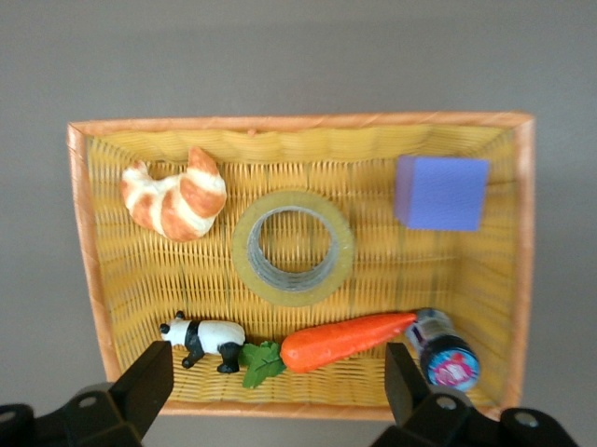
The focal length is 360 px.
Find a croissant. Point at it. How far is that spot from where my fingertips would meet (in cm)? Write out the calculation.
Where the fingertips would meet: at (278, 364), depth ~ 16.4 cm
Croissant: at (179, 205), depth ~ 33.0 cm
Ahead = object depth - fingertip depth = 33.0 - 16.4 = 16.6 cm
Right of the fingertips ~ -10.1 cm
Down from the fingertips ~ -8.3 cm
Distance = sqrt(ahead**2 + right**2 + down**2) = sqrt(16.6**2 + (-10.1)**2 + (-8.3)**2) = 21.1 cm
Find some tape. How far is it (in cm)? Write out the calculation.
Position in the image: (283, 288)
Opposite edges: (232, 248), (354, 248)
Apparent span = 354 - 232 = 122 px
Actual span ~ 11.1 cm
Depth = focal length * actual span / apparent span = 360 * 11.1 / 122 = 32.8 cm
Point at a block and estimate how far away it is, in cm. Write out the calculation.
Position in the image: (440, 190)
Opposite edges: (439, 229), (443, 157)
Apparent span = sqrt((443 - 439)**2 + (229 - 157)**2) = 72 px
Actual span ~ 6.0 cm
Depth = focal length * actual span / apparent span = 360 * 6.0 / 72 = 30.0 cm
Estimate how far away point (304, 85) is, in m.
0.355
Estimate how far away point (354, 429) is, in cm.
42.1
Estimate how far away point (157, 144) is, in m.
0.338
